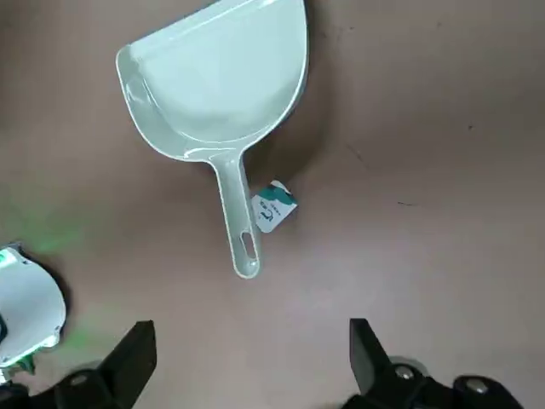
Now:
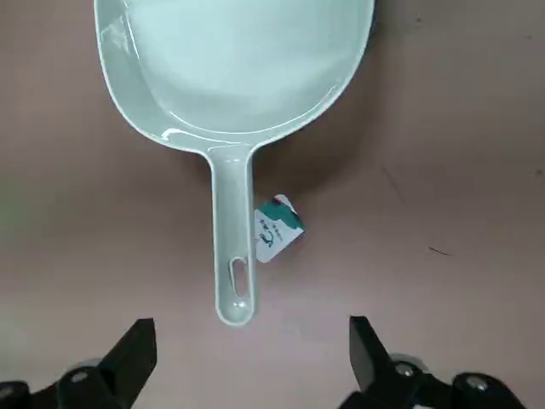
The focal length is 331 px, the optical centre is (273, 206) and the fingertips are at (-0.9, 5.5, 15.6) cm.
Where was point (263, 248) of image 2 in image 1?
[264, 222]
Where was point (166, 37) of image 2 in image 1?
[170, 80]
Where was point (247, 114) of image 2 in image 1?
[237, 124]
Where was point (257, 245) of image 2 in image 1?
[259, 221]
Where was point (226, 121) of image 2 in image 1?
[222, 132]
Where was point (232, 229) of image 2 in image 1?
[236, 211]
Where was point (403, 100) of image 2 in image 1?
[353, 90]
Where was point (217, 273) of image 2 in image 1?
[231, 244]
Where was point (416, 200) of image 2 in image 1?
[379, 166]
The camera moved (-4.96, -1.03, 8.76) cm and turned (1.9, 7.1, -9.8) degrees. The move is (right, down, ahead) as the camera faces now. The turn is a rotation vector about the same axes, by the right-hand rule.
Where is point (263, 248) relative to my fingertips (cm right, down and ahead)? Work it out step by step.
In image 1: (264, 222)
Lens distortion: small
With the camera's turn undone = (264, 222) rotated by (-1.9, -7.1, 9.8) degrees = (219, 228)
Shift in x = 219 − 263 = -44 px
Pixels from centre = 219 − 273 = -54 px
Depth = (focal length × move right − pixels from centre × move ahead) / shift = (331 × (-4.96) − (-54) × 8.76) / (-44) = (-1641.76 − (-473.04)) / (-44) = -1168.72 / (-44) = 26.6 cm
Right of the camera = (x − centre x) × depth / focal length = (263 − 273) × 26.6 / 331 = -0.8 cm
Down from the camera = (y − centre y) × depth / focal length = (248 − 206) × 26.6 / 331 = 3.4 cm
From the fingertips = (right, down, depth) − fingertips = (-0.8, 3.4, 26.6) − (-0.9, 5.5, 15.6) = (0.1, -2.1, 11.0) cm
Between the fingers? no
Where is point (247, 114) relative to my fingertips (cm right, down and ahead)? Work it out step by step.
In image 1: (237, 124)
Lens distortion: small
With the camera's turn undone = (237, 124) rotated by (-1.9, -7.1, 9.8) degrees = (209, 126)
Shift in x = 209 − 247 = -38 px
Pixels from centre = 209 − 273 = -64 px
Depth = (focal length × move right − pixels from centre × move ahead) / shift = (331 × (-4.96) − (-64) × 8.76) / (-38) = (-1641.76 − (-560.64)) / (-38) = -1081.12 / (-38) = 28.5 cm
Right of the camera = (x − centre x) × depth / focal length = (247 − 273) × 28.5 / 331 = -2.2 cm
Down from the camera = (y − centre y) × depth / focal length = (114 − 206) × 28.5 / 331 = -7.9 cm
From the fingertips = (right, down, depth) − fingertips = (-2.2, -7.9, 28.5) − (-0.9, 5.5, 15.6) = (-1.3, -13.4, 12.9) cm
Between the fingers? no
